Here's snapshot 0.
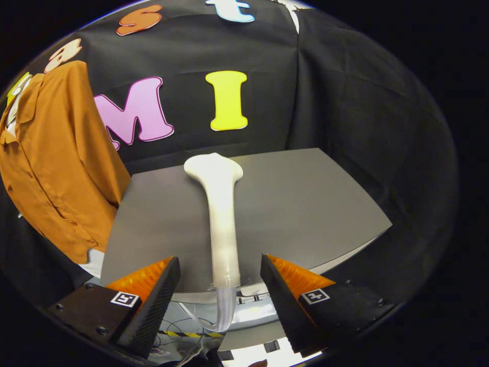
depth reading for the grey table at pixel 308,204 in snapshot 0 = 28.7cm.
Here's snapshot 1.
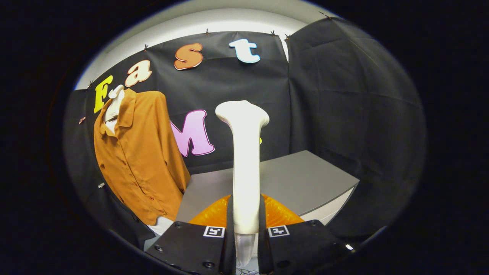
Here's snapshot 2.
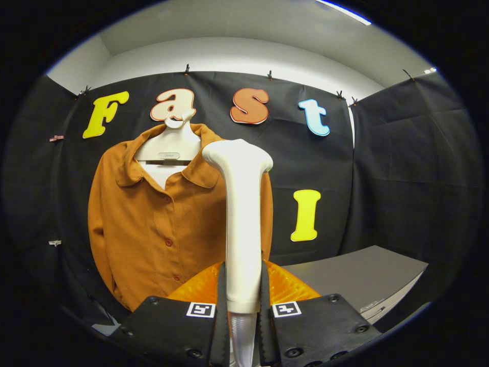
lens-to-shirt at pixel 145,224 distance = 27.3cm.
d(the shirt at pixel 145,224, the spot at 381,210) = 101.1cm.
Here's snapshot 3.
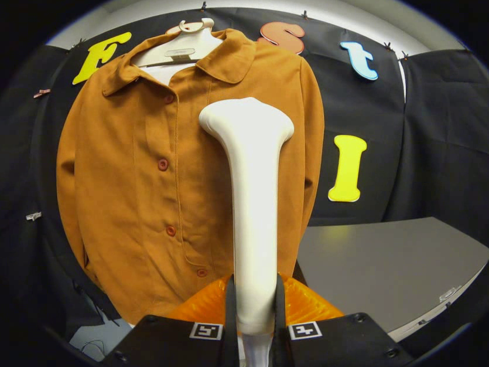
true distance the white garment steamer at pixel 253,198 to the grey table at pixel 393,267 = 26.7cm.
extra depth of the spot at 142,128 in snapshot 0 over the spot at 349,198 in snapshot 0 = 25.3cm.
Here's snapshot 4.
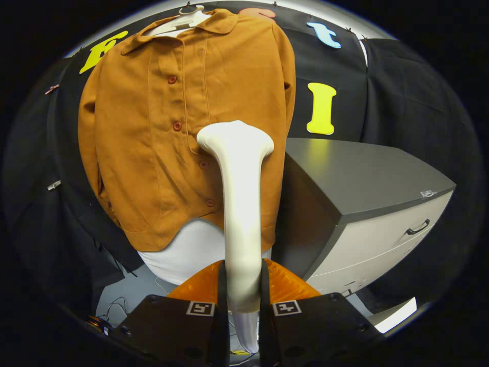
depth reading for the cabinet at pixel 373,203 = 13.6cm.
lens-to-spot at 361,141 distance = 77.2cm.
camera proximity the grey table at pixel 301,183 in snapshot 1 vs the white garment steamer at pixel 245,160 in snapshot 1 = The white garment steamer.
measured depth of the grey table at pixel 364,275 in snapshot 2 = 30.1cm.
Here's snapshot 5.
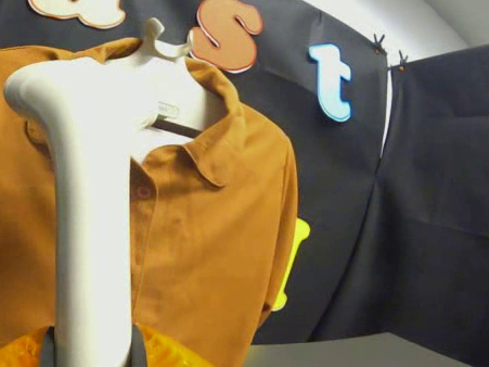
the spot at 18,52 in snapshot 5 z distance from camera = 29.3cm.
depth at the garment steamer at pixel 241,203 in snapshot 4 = 12.8cm.
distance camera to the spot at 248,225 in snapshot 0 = 25.3cm.
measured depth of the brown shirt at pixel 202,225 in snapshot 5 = 36.1cm.
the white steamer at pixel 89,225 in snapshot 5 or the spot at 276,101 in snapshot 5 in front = The white steamer at pixel 89,225 in snapshot 5.
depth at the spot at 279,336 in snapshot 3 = 5.6cm.
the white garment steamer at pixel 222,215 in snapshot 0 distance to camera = 22.2cm.
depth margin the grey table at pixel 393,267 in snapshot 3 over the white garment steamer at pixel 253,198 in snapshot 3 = 7.0cm.
